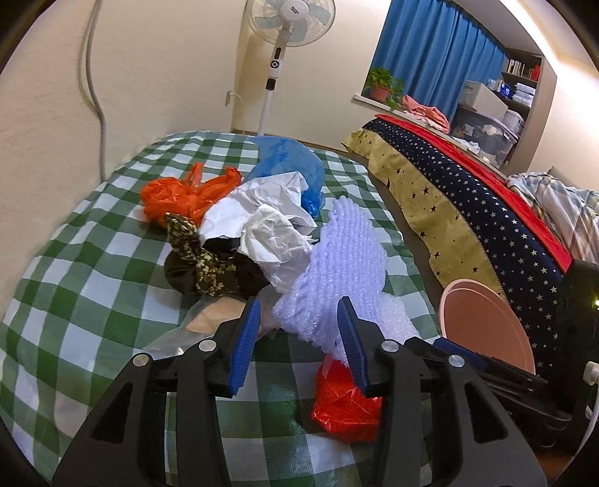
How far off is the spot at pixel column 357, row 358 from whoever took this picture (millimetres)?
76 mm

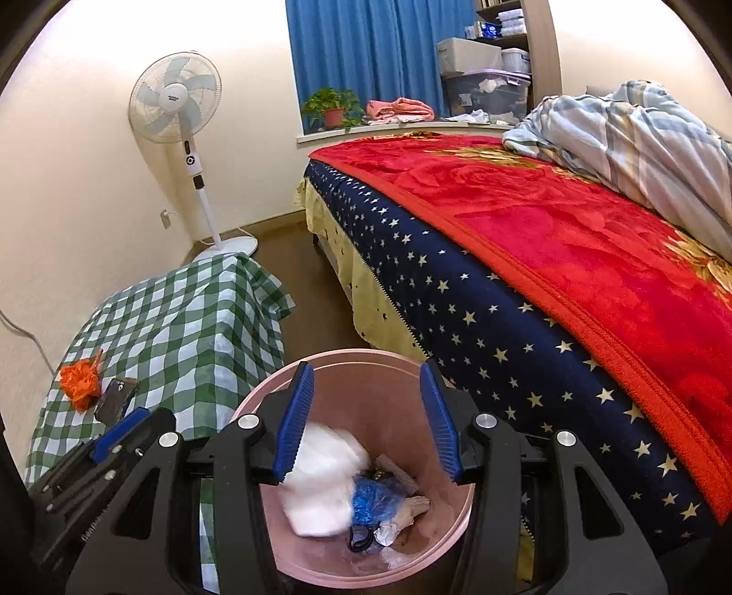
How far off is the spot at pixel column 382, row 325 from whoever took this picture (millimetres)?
404 mm

